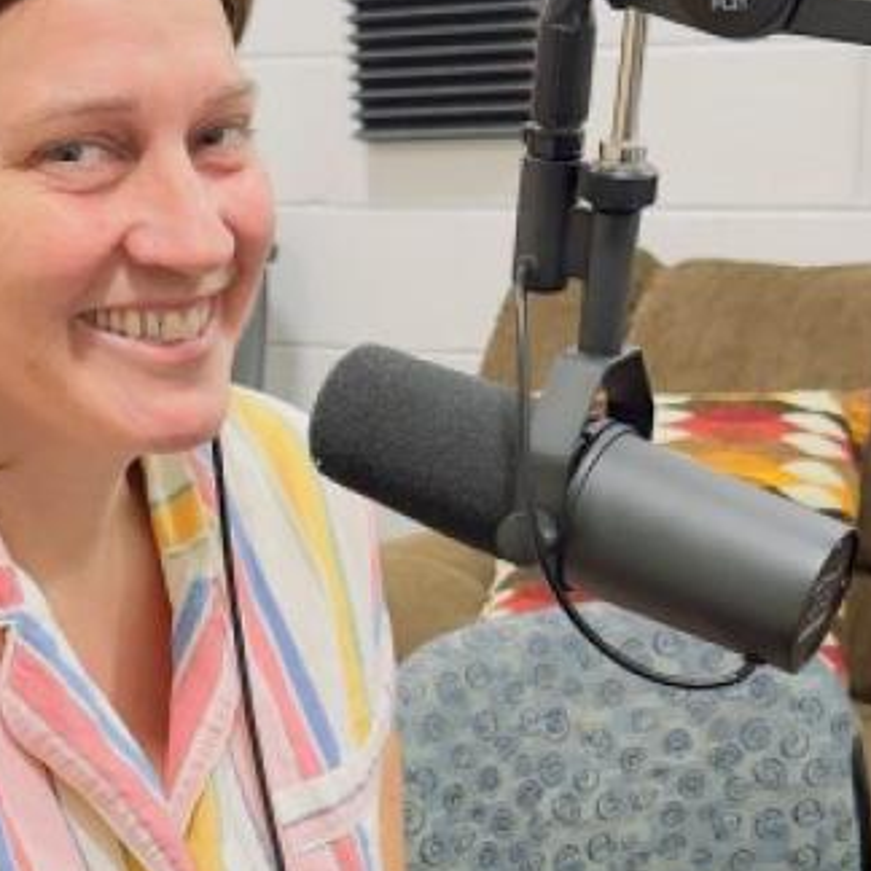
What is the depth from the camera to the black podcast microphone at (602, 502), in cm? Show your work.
Edge pixels: (323, 382), (843, 599)
Physical size across the view ~ 19.6 cm
Size in pixels = sqrt((843 - 323)**2 + (599 - 382)**2) = 563 px
Focal length ~ 2150 px
Depth = focal length * physical size / size in pixels = 2150 * 19.6 / 563 = 74.8 cm
